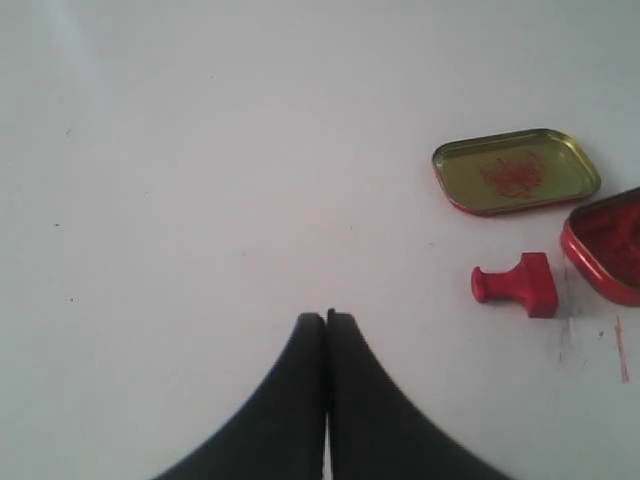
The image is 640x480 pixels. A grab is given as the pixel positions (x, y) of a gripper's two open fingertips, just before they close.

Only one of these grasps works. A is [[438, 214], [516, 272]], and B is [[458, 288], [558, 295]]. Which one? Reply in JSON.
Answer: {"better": "B", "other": "finger_hits_object"}

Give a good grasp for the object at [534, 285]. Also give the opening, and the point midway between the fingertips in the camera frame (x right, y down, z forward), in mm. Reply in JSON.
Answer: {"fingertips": [[458, 264], [570, 319]], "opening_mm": 79, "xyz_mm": [135, 51, 347]}

